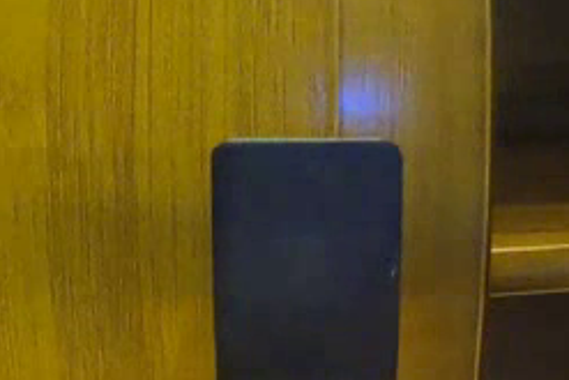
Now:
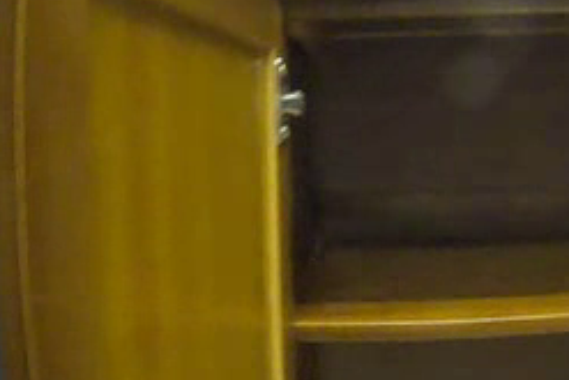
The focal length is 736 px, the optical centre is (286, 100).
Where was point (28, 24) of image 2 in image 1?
moved
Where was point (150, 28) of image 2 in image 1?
moved
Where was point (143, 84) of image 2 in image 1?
moved
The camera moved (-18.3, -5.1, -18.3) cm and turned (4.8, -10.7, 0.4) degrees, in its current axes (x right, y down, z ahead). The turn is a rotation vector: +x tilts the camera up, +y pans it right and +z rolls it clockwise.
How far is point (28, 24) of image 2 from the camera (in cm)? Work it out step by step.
Match in image 1: it moved, so can't triangulate
Depth ≈ 7.7 cm
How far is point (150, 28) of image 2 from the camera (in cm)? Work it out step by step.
Match in image 1: it moved, so can't triangulate
Depth ≈ 11.2 cm
